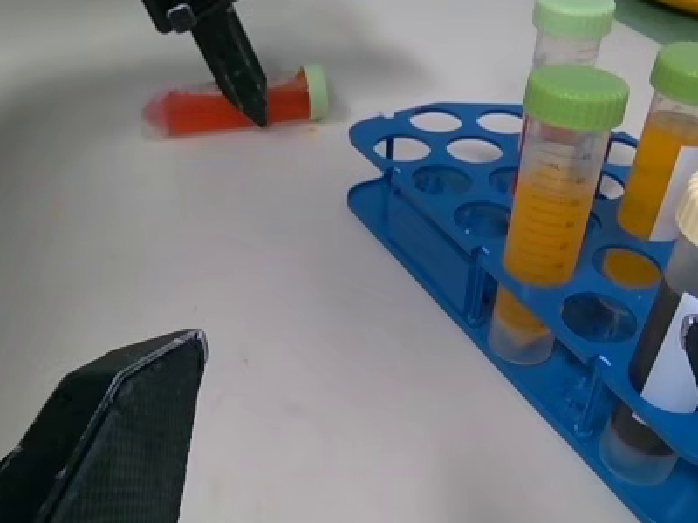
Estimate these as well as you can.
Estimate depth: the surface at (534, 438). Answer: 256 millimetres
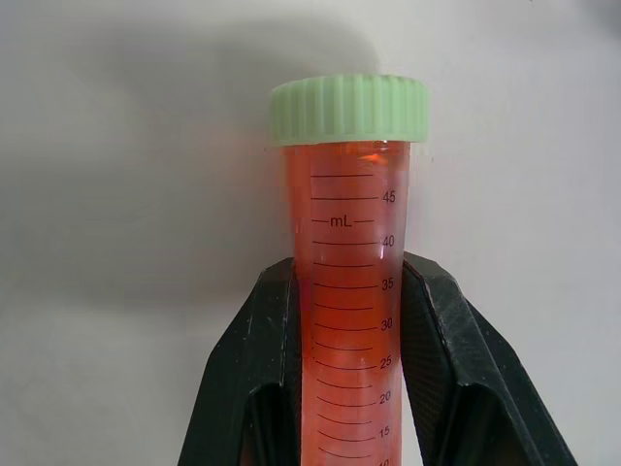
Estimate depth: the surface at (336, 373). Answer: 88 millimetres
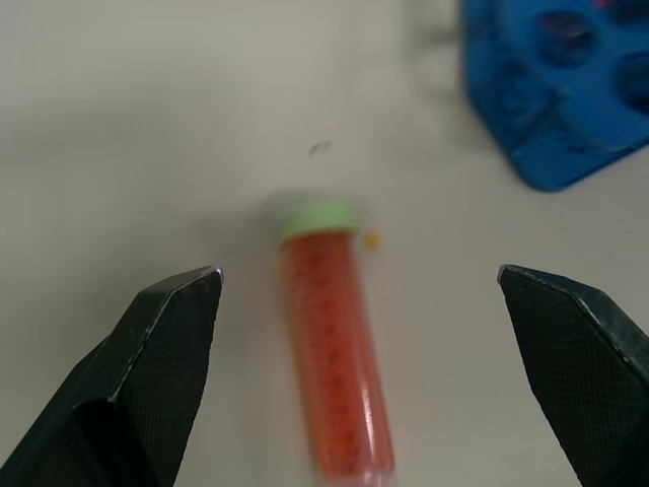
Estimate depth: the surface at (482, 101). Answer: 189 millimetres
